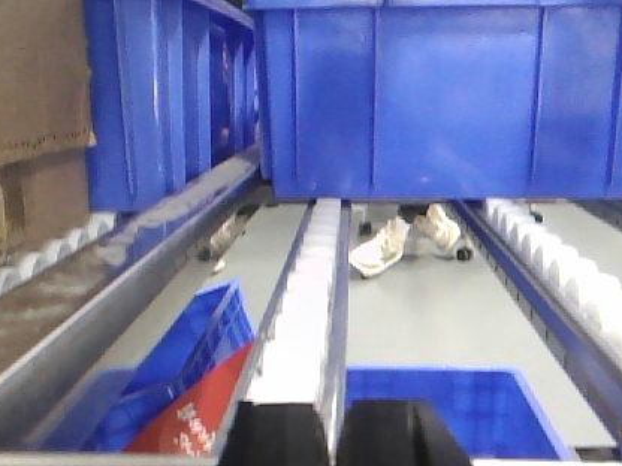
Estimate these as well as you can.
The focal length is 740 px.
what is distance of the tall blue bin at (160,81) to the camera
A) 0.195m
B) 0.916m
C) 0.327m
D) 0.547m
D
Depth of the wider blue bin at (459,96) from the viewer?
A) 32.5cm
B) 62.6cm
B
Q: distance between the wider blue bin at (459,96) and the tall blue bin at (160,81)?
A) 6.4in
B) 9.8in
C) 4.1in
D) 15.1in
B
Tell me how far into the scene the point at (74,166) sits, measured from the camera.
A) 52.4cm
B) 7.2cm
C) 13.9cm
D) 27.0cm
A
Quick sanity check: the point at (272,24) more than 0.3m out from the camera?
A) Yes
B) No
A
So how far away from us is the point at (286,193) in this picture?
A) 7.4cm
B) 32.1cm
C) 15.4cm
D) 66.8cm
D
